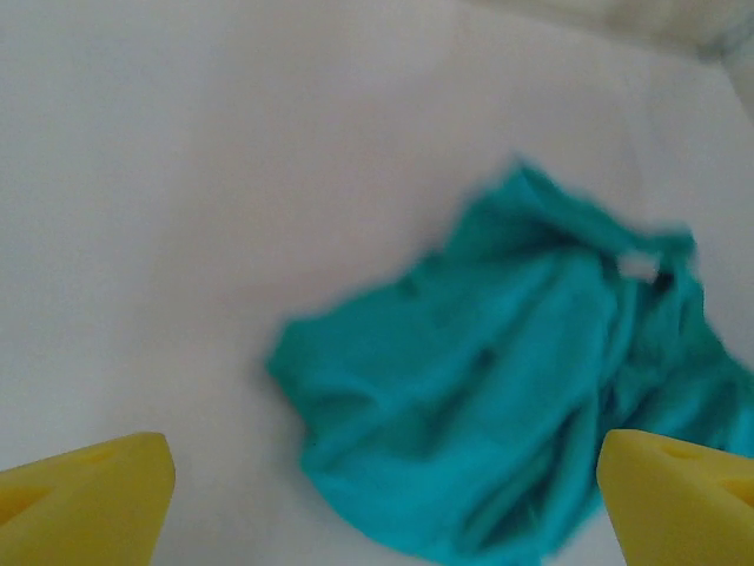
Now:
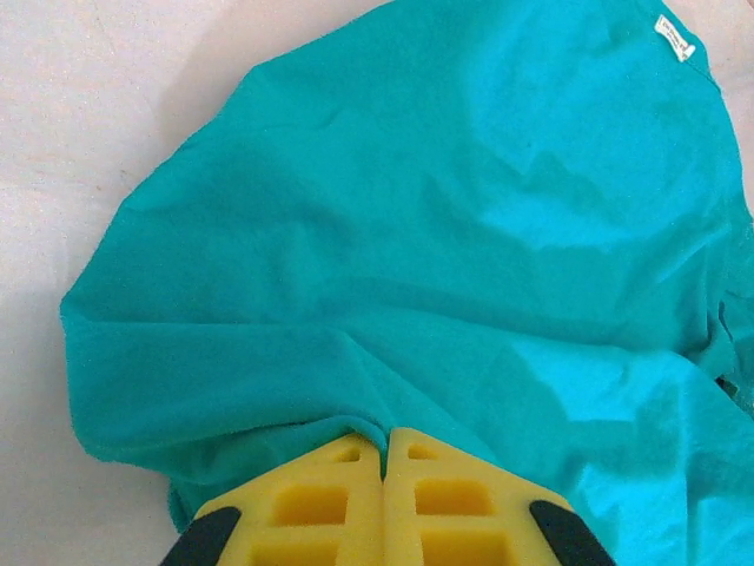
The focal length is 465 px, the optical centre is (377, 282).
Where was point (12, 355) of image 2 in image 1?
out of view
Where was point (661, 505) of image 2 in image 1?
out of view
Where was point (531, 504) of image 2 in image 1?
on the gripper
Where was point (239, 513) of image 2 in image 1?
on the gripper
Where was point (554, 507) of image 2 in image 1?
on the gripper
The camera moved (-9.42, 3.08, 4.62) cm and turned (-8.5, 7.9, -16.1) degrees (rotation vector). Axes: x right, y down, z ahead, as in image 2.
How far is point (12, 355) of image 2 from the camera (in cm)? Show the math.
Same point in image 1: out of view, so can't triangulate
Estimated depth ≈ 11.9 cm
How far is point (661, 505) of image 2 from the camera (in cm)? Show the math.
Same point in image 1: out of view, so can't triangulate
Estimated depth ≈ 24.9 cm
